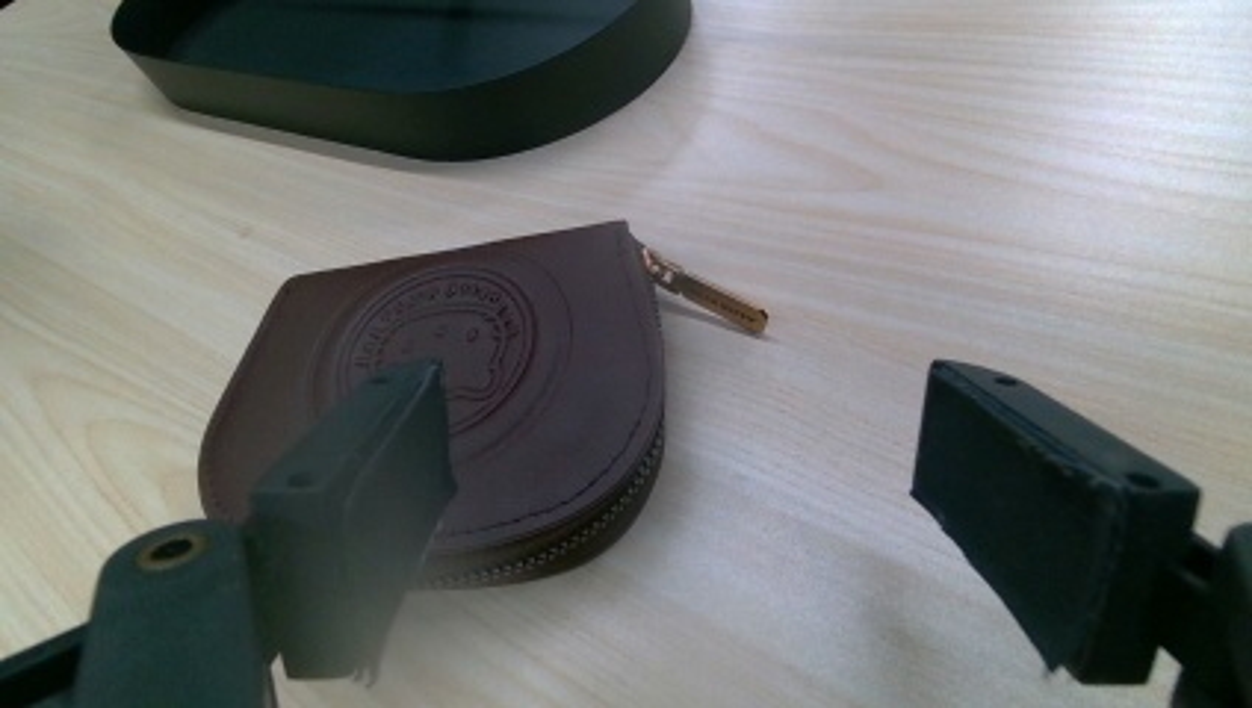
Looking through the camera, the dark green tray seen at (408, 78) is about 274 mm away.
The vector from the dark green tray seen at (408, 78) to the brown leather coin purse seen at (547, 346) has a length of 188 mm.
